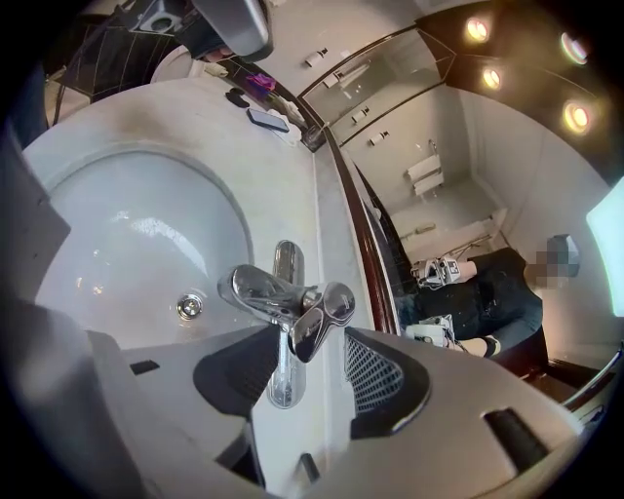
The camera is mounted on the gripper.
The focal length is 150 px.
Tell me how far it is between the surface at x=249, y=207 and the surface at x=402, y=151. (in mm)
1508 mm
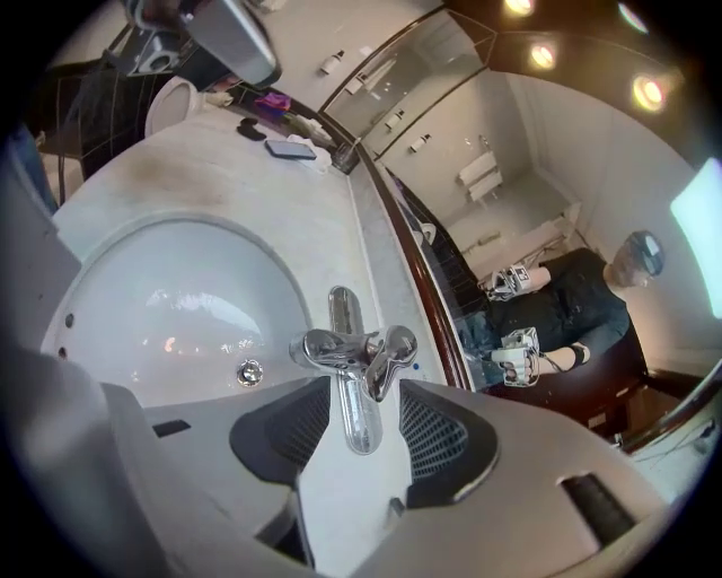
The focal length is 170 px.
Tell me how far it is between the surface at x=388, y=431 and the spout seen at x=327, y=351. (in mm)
206 mm
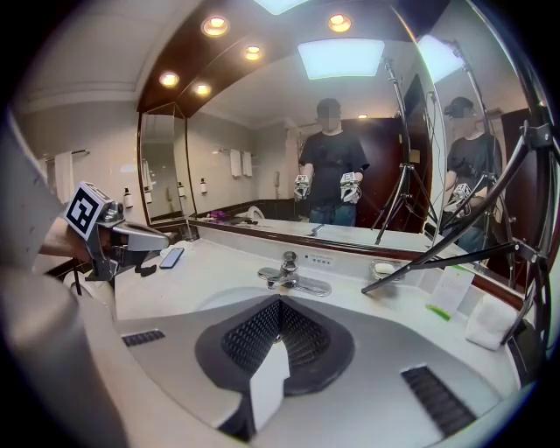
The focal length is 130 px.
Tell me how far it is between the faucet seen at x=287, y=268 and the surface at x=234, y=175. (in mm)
1666 mm
